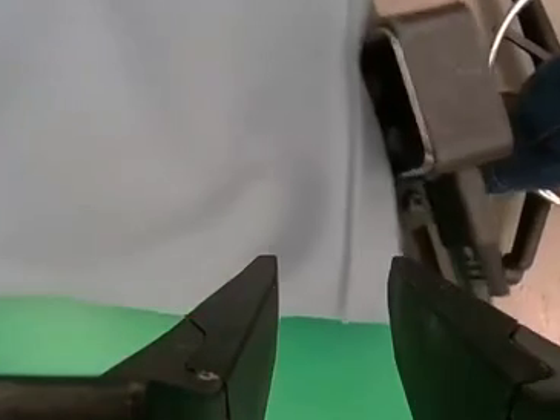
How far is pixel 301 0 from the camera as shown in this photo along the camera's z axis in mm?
150

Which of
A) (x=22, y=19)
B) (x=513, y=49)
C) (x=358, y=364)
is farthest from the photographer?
(x=513, y=49)

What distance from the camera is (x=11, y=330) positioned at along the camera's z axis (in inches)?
6.82

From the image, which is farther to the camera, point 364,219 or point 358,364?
point 358,364

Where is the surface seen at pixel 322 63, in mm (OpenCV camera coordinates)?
(13, -44, 149)

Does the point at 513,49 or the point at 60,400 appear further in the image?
the point at 513,49

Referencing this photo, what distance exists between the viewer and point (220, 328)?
72 mm

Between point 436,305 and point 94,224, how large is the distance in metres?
0.100

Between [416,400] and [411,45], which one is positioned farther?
[411,45]

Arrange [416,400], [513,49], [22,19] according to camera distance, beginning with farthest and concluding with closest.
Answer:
1. [513,49]
2. [22,19]
3. [416,400]

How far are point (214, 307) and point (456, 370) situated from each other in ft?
0.123

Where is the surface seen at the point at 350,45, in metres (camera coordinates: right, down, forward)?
(0.021, -0.050, 0.150)

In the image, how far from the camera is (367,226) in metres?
0.151

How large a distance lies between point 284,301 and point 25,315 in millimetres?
94

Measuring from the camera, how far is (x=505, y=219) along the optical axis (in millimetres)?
1058

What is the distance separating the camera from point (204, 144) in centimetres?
14.9

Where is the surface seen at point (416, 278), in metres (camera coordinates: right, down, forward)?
(0.025, 0.013, 0.093)

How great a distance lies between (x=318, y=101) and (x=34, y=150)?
0.272 feet

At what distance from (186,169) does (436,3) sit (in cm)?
108.3

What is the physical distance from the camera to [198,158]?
0.148 m

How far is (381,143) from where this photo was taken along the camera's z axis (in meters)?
0.153

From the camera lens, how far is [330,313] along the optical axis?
152mm

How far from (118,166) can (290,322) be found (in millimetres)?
84
